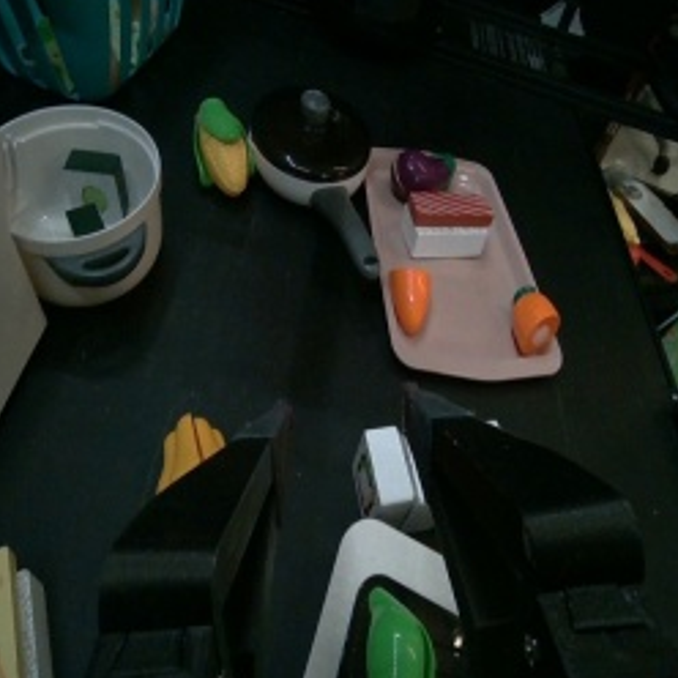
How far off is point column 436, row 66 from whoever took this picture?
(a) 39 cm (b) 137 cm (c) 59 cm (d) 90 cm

(c) 59 cm

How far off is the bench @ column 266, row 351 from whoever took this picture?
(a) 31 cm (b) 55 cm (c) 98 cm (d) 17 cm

(a) 31 cm

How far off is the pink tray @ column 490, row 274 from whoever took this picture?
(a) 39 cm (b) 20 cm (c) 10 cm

(a) 39 cm

